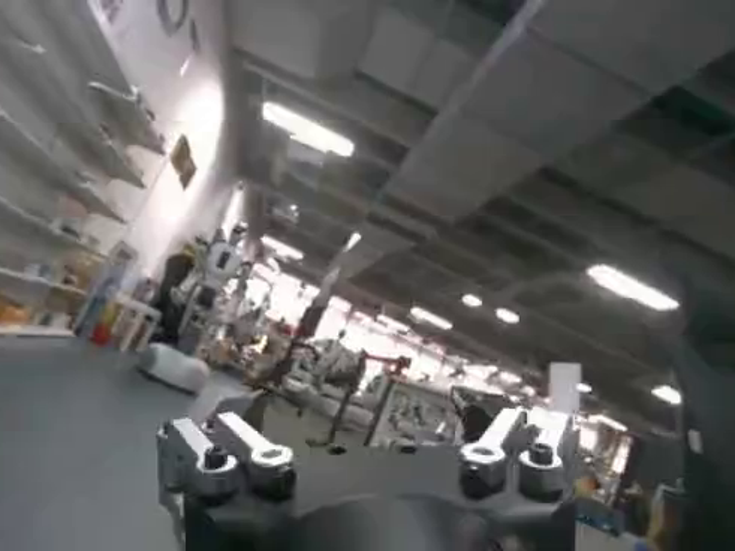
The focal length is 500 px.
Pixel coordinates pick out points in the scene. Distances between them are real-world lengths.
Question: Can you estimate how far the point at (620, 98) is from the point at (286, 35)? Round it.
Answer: Roughly 3.4 metres in a straight line.

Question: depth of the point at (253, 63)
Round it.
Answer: It's roughly 5.9 metres from the lens.

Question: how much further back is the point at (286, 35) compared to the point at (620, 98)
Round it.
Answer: Around 1.8 metres deeper.

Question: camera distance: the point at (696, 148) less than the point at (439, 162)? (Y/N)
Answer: Y.

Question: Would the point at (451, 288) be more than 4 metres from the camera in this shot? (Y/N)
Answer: Y.

